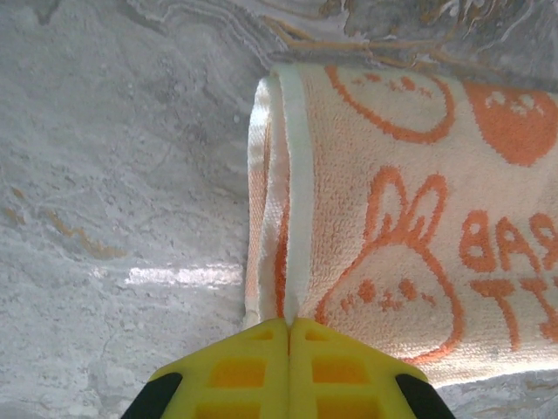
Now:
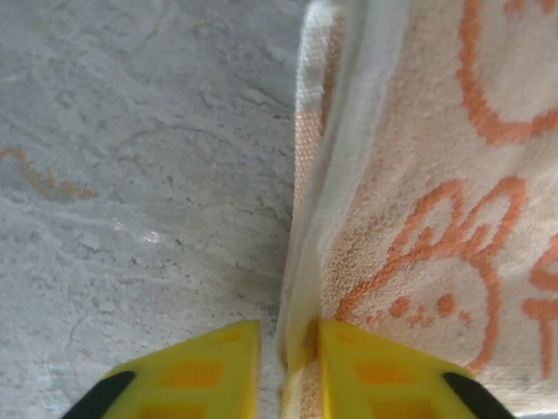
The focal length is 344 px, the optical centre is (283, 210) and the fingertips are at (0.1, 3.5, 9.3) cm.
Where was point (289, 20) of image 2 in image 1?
[239, 151]
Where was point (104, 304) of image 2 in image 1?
[127, 324]
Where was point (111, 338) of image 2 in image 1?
[131, 348]
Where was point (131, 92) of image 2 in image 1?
[149, 194]
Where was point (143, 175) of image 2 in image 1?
[155, 241]
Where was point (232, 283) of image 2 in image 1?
[212, 306]
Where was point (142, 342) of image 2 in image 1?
[152, 351]
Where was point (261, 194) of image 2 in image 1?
[228, 248]
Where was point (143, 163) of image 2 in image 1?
[155, 234]
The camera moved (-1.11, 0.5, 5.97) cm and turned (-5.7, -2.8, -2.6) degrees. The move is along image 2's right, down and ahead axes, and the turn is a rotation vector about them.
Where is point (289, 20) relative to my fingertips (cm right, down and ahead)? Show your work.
Match in image 1: (239, 151)
Lens distortion: small
Without the rotation = (239, 151) rotated by (5.7, 2.8, 2.6) degrees = (259, 114)
Parallax in y = 114 - 20 = 94 px
Pixels from centre = 114 - 210 = -96 px
Depth = (focal length * move down - pixels from centre * move ahead) / parallax = (344 * 0.5 - (-96) * 5.97) / 94 = (172 - (-573.12)) / 94 = 745.12 / 94 = 7.9 cm
Right of the camera = (x - centre x) * depth / focal length = (289 - 283) * 7.9 / 344 = 0.1 cm
Down from the camera = (y - centre y) * depth / focal length = (20 - 210) * 7.9 / 344 = -4.4 cm
From the fingertips = (right, down, depth) - fingertips = (0.1, -4.4, 7.9) - (0.1, 3.5, 9.3) = (0.0, -7.9, -1.4) cm
If I closed now, would that point be between the fingertips? no
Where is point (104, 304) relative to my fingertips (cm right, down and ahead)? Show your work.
Match in image 1: (127, 324)
Lens distortion: small
Without the rotation = (127, 324) rotated by (5.7, 2.8, 2.6) degrees = (147, 279)
Parallax in x = 147 - 104 = 43 px
Pixels from centre = 147 - 283 = -136 px
Depth = (focal length * move right - pixels from centre * move ahead) / parallax = (344 * (-1.11) - (-136) * 5.97) / 43 = (-381.84 - (-811.92)) / 43 = 430.08 / 43 = 10.0 cm
Right of the camera = (x - centre x) * depth / focal length = (104 - 283) * 10.0 / 344 = -5.2 cm
Down from the camera = (y - centre y) * depth / focal length = (304 - 210) * 10.0 / 344 = 2.7 cm
From the fingertips = (right, down, depth) - fingertips = (-5.2, 2.7, 10.0) - (0.1, 3.5, 9.3) = (-5.3, -0.8, 0.7) cm
If I closed now, would that point be between the fingertips? no
